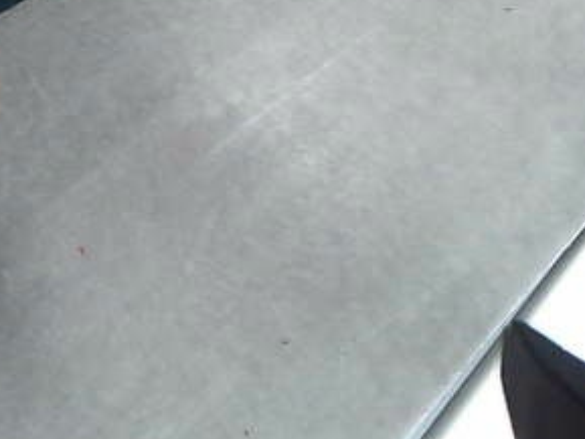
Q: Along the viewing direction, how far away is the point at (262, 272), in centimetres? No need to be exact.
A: 40
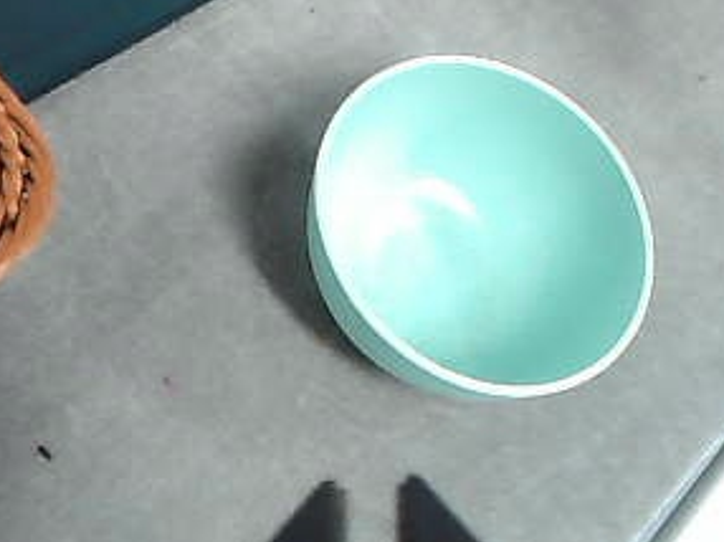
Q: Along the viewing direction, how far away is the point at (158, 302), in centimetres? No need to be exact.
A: 38
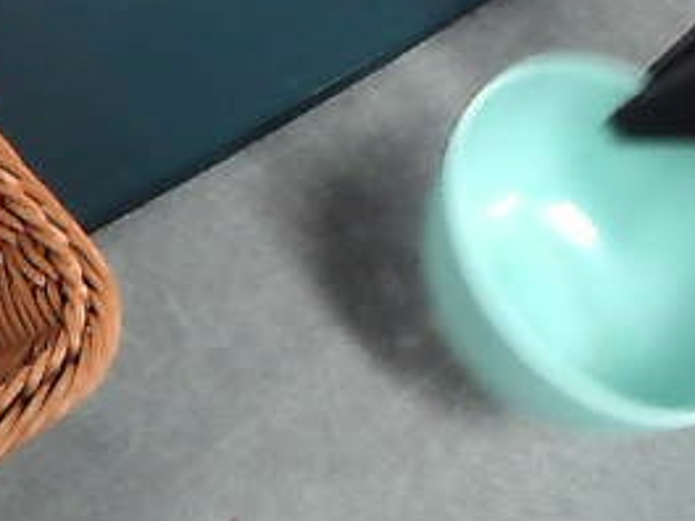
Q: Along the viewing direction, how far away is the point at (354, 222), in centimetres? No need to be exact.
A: 43
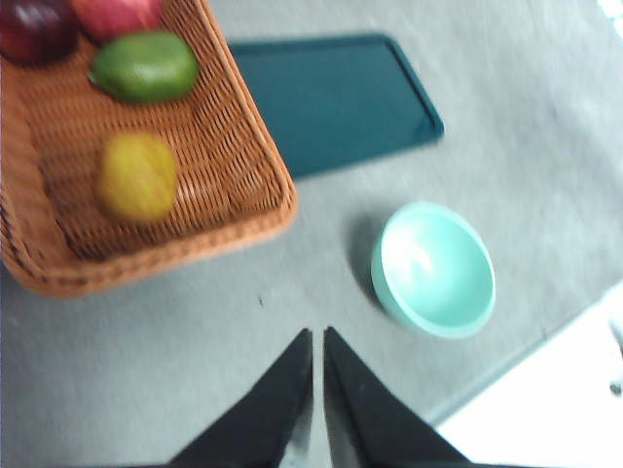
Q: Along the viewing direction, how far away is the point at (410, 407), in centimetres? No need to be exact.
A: 39
